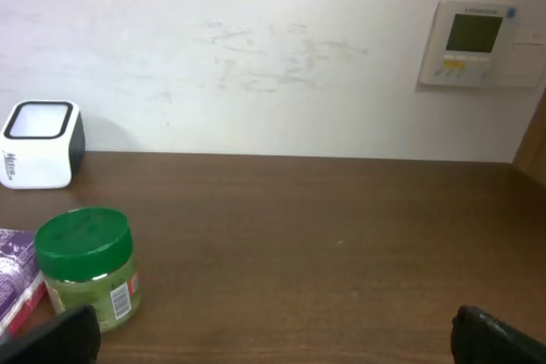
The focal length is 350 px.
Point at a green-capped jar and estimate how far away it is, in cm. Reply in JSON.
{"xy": [85, 238], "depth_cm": 26.0}
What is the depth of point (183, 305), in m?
0.317
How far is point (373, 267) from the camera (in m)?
0.385
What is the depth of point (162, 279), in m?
0.345
